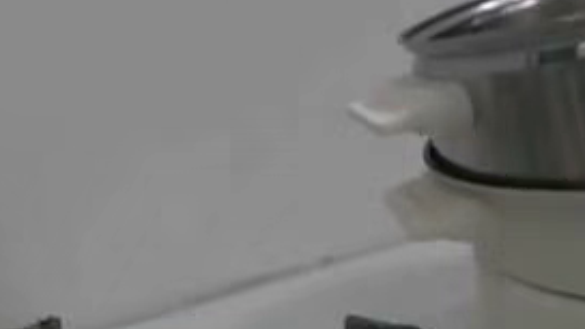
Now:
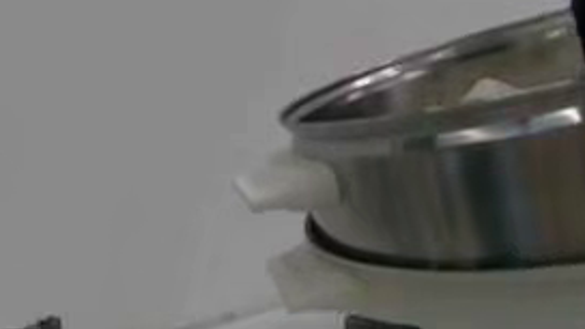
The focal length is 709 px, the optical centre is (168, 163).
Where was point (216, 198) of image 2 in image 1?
[314, 140]
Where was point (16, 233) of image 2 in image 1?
[112, 175]
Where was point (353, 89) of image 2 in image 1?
[479, 12]
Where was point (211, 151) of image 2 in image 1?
[310, 91]
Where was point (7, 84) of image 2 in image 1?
[102, 26]
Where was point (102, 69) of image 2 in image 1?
[197, 8]
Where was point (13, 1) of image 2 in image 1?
out of view
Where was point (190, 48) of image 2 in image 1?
out of view
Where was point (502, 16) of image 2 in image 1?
out of view
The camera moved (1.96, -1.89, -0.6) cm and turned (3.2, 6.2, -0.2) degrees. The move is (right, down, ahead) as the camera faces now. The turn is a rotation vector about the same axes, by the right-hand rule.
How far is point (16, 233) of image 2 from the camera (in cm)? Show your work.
In image 1: (112, 175)
Lens distortion: small
Without the rotation = (112, 175) rotated by (-3.2, -6.2, 0.2) degrees = (33, 215)
Parallax in y = 215 - 233 = -18 px
Pixels from centre = 215 - 163 = 52 px
Depth = (focal length * move down - pixels from centre * move ahead) / parallax = (709 * (-1.89) - 52 * (-0.6)) / (-18) = (-1340.01 - (-31.2)) / (-18) = -1308.81 / (-18) = 72.7 cm
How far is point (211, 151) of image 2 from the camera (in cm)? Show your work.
In image 1: (310, 91)
Lens distortion: small
Without the rotation = (310, 91) rotated by (-3.2, -6.2, 0.2) degrees = (231, 132)
Parallax in x = 231 - 211 = 20 px
Pixels from centre = 231 - 168 = 63 px
Depth = (focal length * move right - pixels from centre * move ahead) / parallax = (709 * 1.96 - 63 * (-0.6)) / 20 = (1389.64 - (-37.8)) / 20 = 1427.44 / 20 = 71.4 cm
